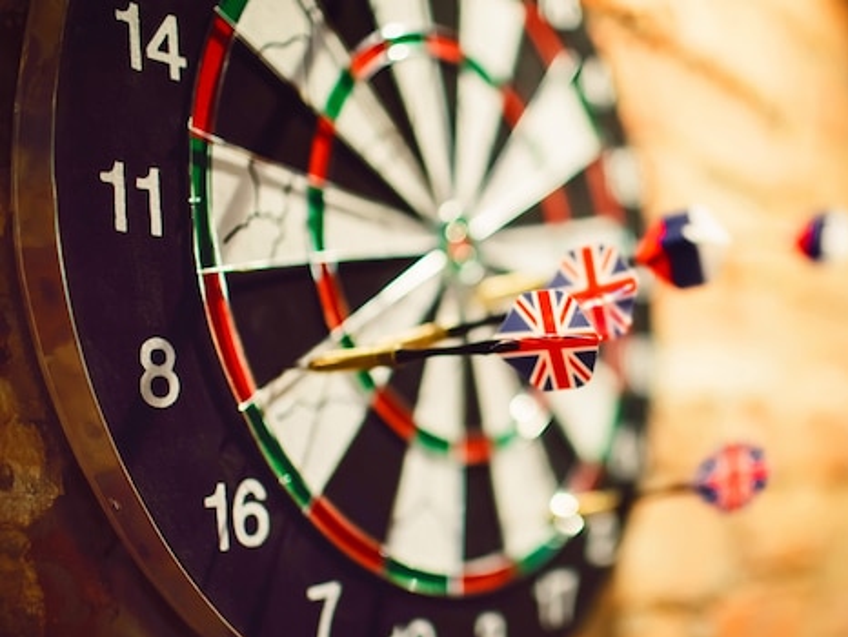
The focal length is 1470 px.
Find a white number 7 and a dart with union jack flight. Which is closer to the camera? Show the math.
White number 7: pixel (326, 610), depth ≈ 66.6 cm
Dart with union jack flight: pixel (517, 341), depth ≈ 57.7 cm
Comparison: 57.7 < 66.6
Closer: dart with union jack flight
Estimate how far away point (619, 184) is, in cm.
87.1
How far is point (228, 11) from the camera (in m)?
0.64
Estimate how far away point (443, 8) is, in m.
0.75
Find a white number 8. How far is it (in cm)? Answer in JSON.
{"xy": [159, 374], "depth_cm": 60.0}
